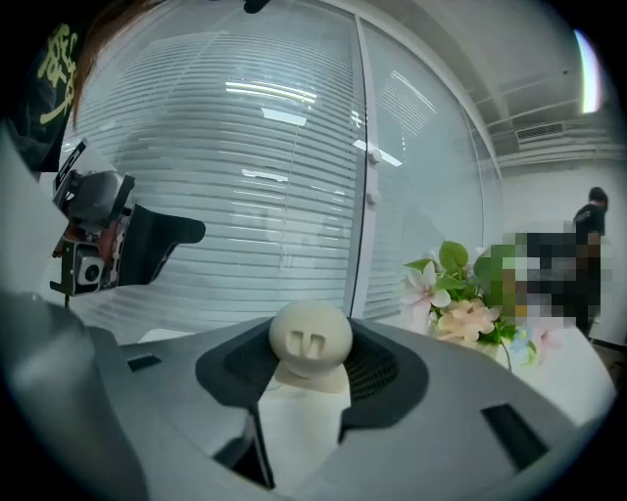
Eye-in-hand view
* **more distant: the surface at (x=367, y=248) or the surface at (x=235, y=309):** the surface at (x=367, y=248)
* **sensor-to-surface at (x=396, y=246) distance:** 13.6 inches
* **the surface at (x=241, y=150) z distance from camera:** 9.0 inches
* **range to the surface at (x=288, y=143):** 10.2 inches
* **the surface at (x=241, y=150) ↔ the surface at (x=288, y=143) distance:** 3.7 inches
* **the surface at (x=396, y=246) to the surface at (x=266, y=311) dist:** 13.1 inches
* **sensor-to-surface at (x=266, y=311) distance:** 10.5 inches
